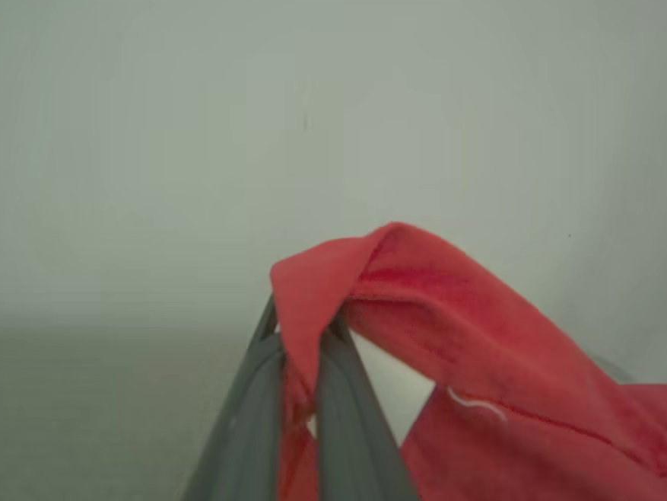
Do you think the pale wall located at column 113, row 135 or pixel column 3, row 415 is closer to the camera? Pixel column 3, row 415.
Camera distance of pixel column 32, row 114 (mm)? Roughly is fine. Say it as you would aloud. Three hundred sixty-seven millimetres.
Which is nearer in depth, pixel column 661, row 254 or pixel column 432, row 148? Pixel column 432, row 148.
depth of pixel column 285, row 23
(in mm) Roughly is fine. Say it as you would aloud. Four hundred seventeen millimetres.
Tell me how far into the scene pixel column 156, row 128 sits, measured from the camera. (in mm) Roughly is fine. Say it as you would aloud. Four hundred sixteen millimetres.
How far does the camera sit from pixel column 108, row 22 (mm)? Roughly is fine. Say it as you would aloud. Three hundred fifty-eight millimetres.
